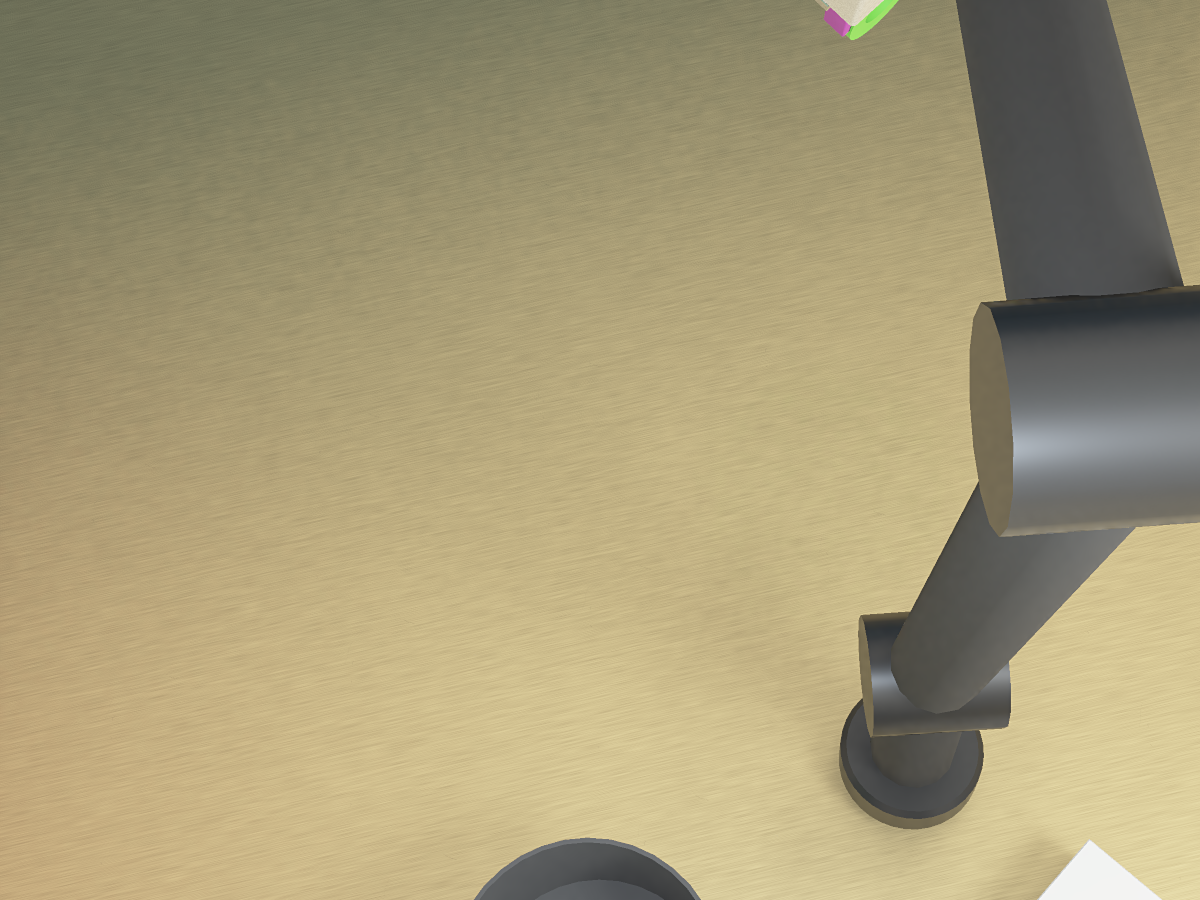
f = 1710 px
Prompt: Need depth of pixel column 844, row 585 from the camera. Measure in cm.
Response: About 125 cm

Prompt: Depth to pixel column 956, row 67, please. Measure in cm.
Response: About 146 cm

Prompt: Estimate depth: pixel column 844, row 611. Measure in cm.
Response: About 124 cm

